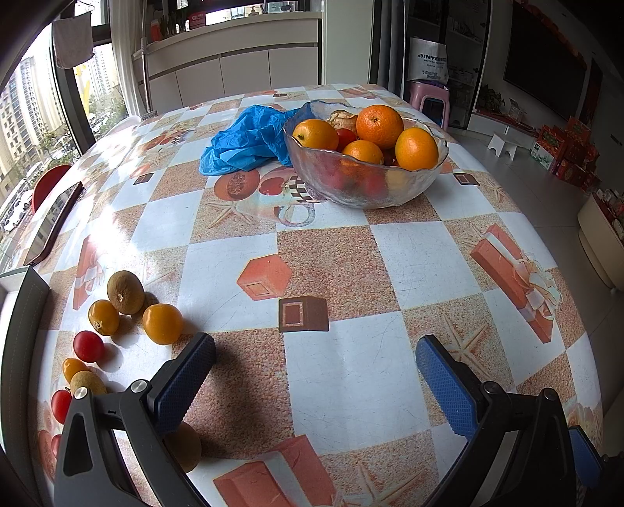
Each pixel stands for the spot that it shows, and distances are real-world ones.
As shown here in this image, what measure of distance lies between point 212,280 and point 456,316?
14.7 centimetres

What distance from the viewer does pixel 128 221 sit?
17.3 cm

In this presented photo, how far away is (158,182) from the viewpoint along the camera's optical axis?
20.7 cm

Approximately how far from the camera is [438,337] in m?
0.115

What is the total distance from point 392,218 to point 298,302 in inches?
3.72

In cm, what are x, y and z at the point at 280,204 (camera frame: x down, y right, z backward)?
(-4.7, -2.6, -17.7)

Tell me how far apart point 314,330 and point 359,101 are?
15.71 inches

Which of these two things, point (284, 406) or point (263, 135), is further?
point (263, 135)

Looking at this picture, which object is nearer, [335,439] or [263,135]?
[335,439]

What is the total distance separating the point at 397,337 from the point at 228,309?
0.303ft

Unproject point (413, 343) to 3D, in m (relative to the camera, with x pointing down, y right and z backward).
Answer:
(0.040, 0.051, -0.114)

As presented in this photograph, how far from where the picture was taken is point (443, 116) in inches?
48.76

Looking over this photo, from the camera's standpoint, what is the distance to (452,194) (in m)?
0.186

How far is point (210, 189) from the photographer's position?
0.192m

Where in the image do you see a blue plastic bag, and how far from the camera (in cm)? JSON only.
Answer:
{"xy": [242, 144], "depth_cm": 19.4}

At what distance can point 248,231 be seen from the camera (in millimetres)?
161

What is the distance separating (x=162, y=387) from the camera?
6.2cm

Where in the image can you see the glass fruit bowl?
(362, 183)

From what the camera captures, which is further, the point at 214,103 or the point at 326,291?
the point at 214,103
